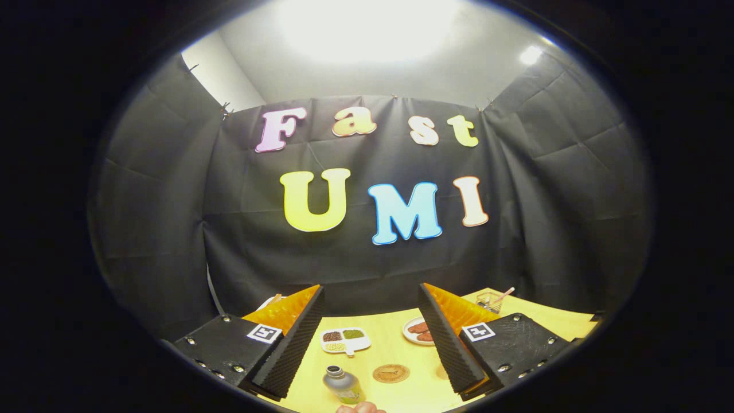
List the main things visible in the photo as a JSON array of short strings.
["gripper jaws", "square markers", "colourful letters", "black curtain", "yellow table", "bottle", "divided tray with food", "plate with food", "round coaster-like disc", "glass container", "ceiling lights"]
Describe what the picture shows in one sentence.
A fisheye view shows two gripper jaws over a yellow table holding a bottle and food dishes, with colourful letters on a black curtain behind.
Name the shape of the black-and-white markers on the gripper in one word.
Square
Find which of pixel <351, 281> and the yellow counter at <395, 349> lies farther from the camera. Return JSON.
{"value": "pixel <351, 281>"}
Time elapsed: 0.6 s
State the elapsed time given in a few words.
0.6 seconds
